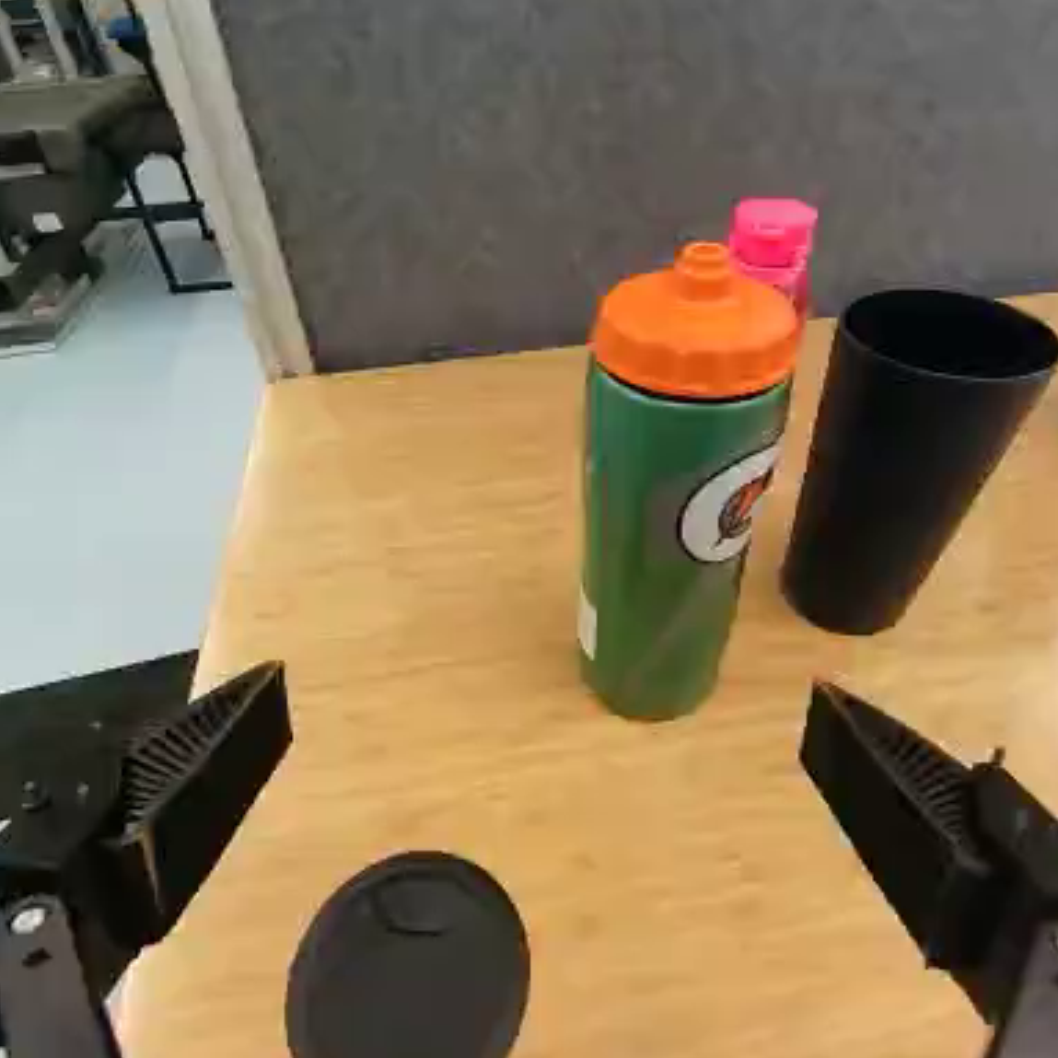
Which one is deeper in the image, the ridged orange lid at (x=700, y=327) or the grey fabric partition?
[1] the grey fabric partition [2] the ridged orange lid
1
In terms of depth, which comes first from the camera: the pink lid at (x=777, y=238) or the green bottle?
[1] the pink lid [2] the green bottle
2
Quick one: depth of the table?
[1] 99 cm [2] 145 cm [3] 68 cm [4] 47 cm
4
